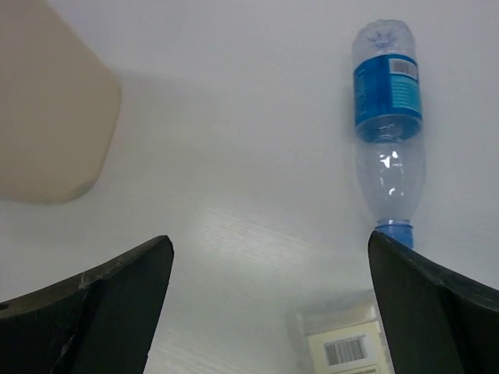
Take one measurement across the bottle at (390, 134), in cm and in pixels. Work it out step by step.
Actual size ≈ 5.8 cm
Edge pixels: (356, 136), (421, 133)
Size in pixels = √((421 − 356)² + (136 − 133)²) = 65 px
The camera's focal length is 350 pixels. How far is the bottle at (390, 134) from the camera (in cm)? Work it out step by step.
Depth = focal length × actual size ÷ size in pixels = 350 × 5.8 ÷ 65 = 31.2 cm
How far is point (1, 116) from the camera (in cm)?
28.1
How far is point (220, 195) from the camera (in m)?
0.380
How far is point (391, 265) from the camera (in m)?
0.118
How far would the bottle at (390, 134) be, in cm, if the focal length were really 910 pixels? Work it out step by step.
Depth = focal length × actual size ÷ size in pixels = 910 × 5.8 ÷ 65 = 81.2 cm
